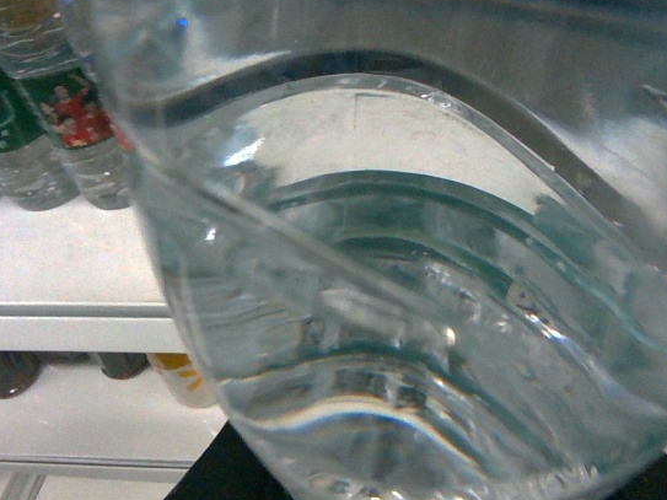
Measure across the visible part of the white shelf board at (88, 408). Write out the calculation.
Actual size ≈ 13.2 cm
Edges: (84, 475), (91, 365)
Size in pixels = sqrt((91 - 84)^2 + (475 - 365)^2) = 110 px
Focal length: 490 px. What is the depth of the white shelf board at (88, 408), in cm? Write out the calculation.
Depth = focal length * actual size / size in pixels = 490 * 13.2 / 110 = 58.8 cm
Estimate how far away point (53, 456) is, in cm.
56.0
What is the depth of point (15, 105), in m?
0.33
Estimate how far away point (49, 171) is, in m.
0.38
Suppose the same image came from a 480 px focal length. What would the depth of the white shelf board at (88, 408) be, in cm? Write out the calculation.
Depth = focal length * actual size / size in pixels = 480 * 13.2 / 110 = 57.6 cm
